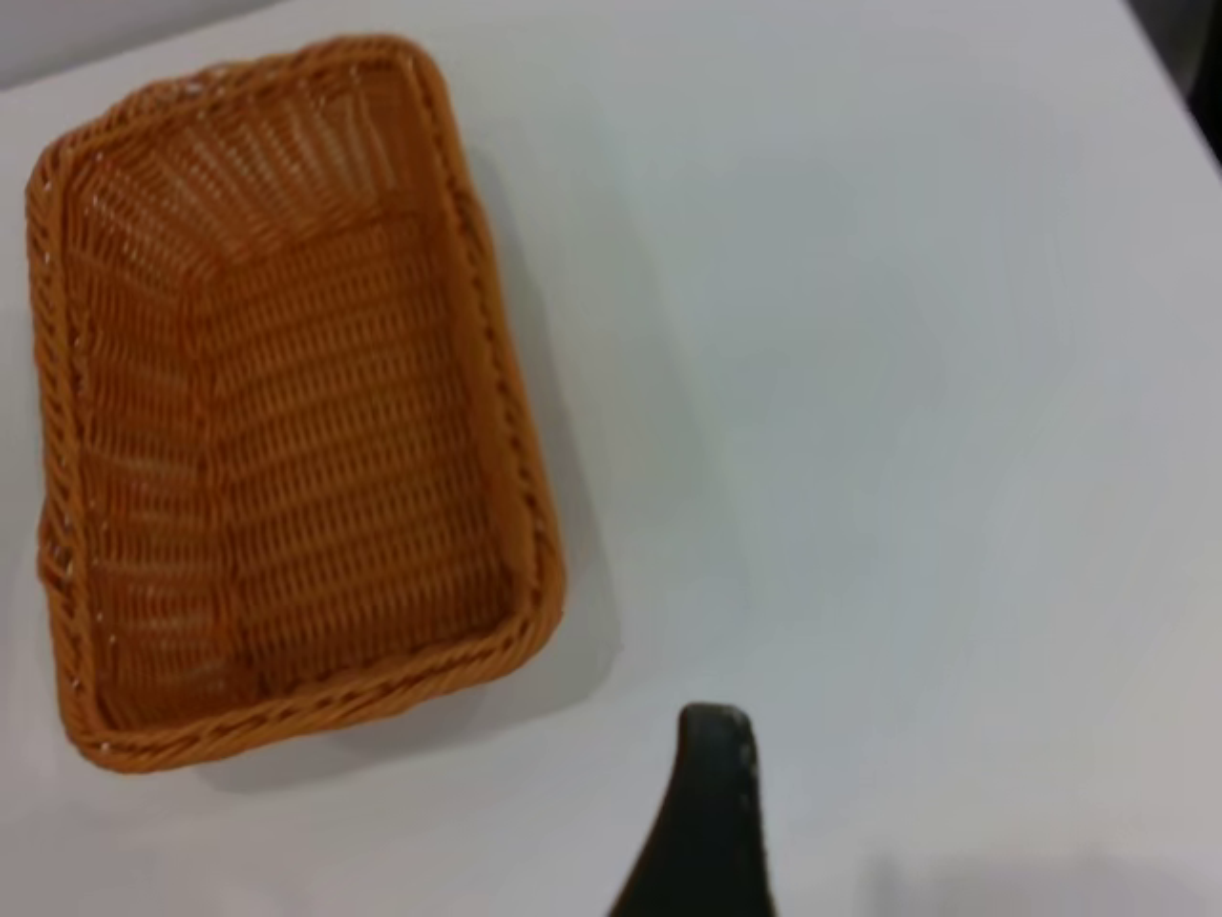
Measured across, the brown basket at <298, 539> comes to 19.4 cm.
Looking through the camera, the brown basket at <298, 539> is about 52.2 cm away.
